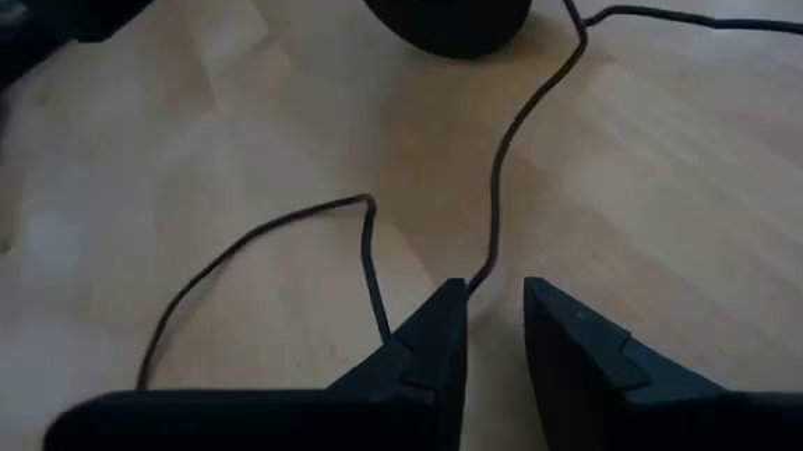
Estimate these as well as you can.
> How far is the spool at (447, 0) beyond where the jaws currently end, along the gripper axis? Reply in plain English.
Still 6.3 cm.
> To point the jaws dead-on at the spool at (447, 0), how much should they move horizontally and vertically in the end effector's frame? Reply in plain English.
Shift it 1.2 cm left and 7.0 cm up.
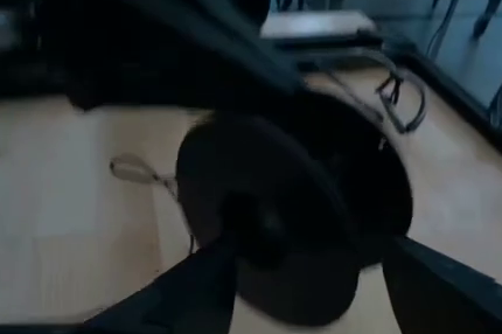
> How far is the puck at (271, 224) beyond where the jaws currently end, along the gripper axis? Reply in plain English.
Still 1.4 cm.
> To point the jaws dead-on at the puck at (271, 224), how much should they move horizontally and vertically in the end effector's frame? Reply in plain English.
Shift it 1.1 cm left and 0.1 cm up.
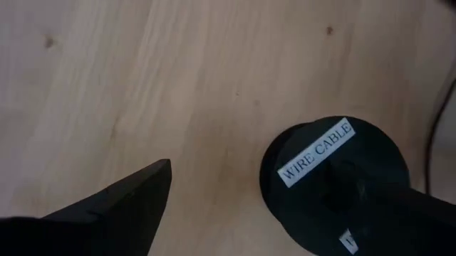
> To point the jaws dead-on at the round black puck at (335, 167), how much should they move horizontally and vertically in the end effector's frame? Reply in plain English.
Shift it 3.5 cm right and 0.6 cm up.
